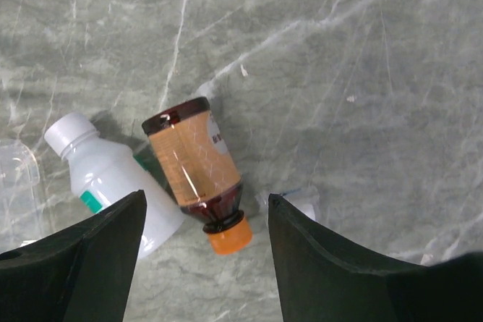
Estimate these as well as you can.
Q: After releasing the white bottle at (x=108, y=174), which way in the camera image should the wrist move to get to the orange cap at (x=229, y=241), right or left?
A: right
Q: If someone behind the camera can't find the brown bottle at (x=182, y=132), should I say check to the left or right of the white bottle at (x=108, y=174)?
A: right
